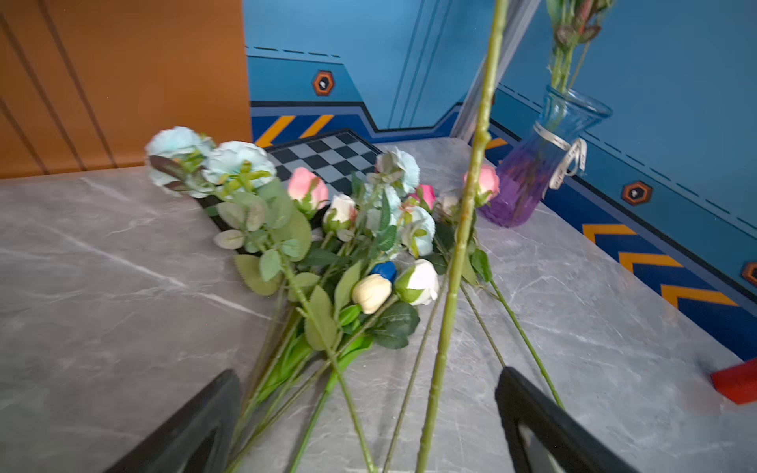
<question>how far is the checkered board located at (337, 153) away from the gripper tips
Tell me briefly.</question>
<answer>About 434 mm from the checkered board located at (337, 153).</answer>
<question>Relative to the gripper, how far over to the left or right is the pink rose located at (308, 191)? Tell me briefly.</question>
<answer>Something like 76 mm to the left.</answer>
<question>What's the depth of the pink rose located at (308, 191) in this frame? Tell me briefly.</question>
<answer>About 325 mm from the camera.</answer>
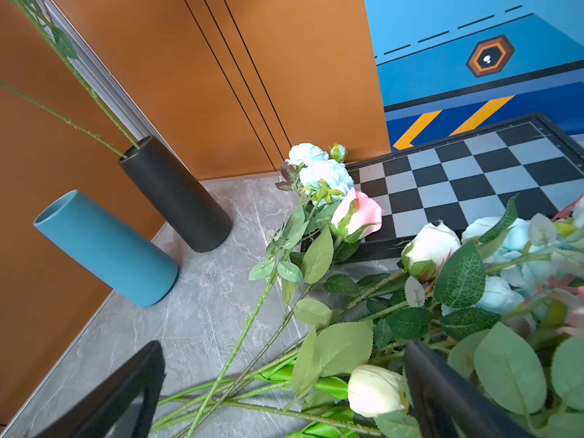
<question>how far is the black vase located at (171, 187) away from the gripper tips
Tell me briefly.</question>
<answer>About 374 mm from the black vase located at (171, 187).</answer>
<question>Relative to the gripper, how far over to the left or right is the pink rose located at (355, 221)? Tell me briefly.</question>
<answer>Something like 80 mm to the right.</answer>
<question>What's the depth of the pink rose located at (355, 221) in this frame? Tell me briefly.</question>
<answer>About 280 mm from the camera.</answer>
